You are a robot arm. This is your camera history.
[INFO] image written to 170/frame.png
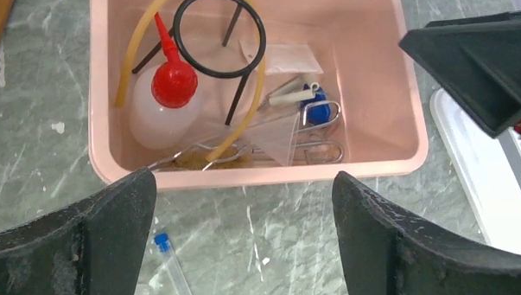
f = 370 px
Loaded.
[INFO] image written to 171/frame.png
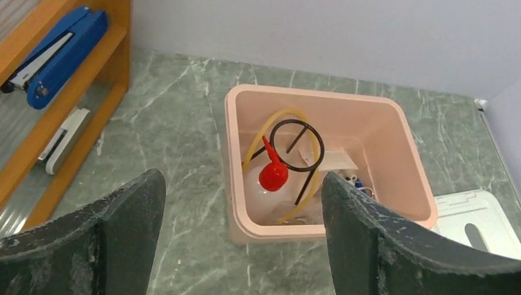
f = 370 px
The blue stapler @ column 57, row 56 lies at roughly 40.8 cm from the camera.
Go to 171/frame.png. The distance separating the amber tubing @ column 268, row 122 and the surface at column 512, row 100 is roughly 68.9 cm.
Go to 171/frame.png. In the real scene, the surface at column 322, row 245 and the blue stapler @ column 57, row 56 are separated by 46.0 cm, point to point.
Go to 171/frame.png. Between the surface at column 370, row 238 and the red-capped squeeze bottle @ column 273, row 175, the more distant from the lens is the red-capped squeeze bottle @ column 273, row 175.
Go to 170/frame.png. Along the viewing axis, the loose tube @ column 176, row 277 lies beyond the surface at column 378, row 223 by 29.1 cm.
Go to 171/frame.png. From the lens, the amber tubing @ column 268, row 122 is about 51.7 cm away.
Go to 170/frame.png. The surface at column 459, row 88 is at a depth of 21.9 cm.
